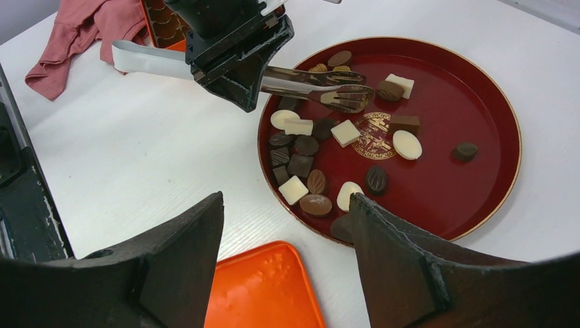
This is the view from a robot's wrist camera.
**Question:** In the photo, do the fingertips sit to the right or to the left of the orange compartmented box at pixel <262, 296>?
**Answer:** right

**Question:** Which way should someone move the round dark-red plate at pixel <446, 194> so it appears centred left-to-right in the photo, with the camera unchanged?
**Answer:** left

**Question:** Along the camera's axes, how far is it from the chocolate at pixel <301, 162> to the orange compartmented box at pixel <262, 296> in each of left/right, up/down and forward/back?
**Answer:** left: 4.3cm / down: 14.4cm / back: 4.4cm

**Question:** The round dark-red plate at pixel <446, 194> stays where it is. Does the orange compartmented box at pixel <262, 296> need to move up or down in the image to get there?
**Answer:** up

